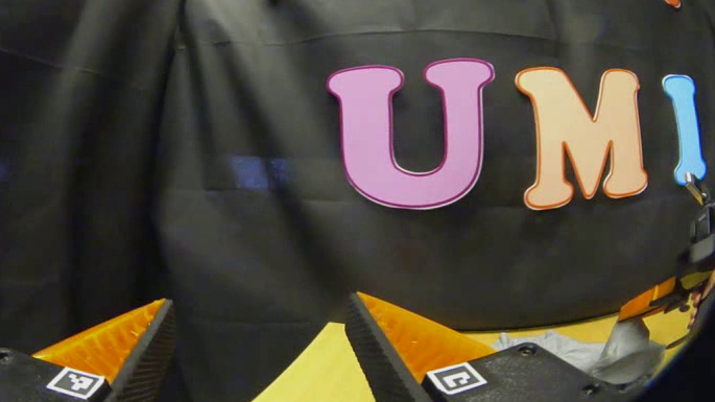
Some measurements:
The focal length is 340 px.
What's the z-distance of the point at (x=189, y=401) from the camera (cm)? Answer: 68.7 cm
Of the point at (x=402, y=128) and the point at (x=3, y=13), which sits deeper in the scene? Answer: the point at (x=402, y=128)
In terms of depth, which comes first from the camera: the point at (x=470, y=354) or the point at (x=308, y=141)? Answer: the point at (x=470, y=354)
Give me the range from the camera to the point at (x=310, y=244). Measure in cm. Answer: 67.4 cm
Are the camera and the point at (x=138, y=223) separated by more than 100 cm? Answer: no
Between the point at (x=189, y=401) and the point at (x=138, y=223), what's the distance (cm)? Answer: 61.1 cm
